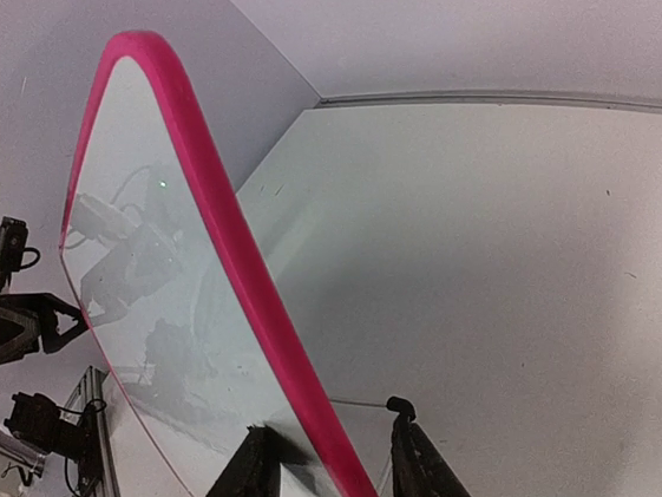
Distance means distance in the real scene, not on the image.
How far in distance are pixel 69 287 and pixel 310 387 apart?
0.79 m

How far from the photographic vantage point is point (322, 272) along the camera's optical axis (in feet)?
1.50

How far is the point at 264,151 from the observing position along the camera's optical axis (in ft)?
2.75

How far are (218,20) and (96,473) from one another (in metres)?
0.85

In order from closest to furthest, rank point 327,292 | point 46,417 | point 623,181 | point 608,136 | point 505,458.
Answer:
1. point 505,458
2. point 623,181
3. point 608,136
4. point 327,292
5. point 46,417

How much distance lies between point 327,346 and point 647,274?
11.14 inches

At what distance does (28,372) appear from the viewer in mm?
659

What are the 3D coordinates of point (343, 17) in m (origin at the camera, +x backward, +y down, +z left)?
(-0.544, -0.347, -0.019)

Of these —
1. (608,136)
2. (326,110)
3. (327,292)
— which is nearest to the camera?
(608,136)

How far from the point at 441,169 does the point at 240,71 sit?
0.53 m

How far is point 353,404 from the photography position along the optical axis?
326 millimetres

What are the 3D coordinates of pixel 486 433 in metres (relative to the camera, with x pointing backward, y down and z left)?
(-0.239, 0.124, -0.104)

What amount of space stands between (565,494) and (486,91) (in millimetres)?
448

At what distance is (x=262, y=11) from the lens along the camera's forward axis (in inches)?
26.29

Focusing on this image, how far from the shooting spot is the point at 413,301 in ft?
1.14

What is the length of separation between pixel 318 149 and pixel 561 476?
0.57 meters

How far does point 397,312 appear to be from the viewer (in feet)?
1.16

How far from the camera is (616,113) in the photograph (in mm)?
301

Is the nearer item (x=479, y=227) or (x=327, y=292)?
(x=479, y=227)

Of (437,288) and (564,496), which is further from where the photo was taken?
(437,288)

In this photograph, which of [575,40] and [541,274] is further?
[575,40]

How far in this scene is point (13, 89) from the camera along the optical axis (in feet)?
1.74

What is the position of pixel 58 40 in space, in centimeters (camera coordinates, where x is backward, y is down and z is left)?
(-54.9, -36.9, 48.9)
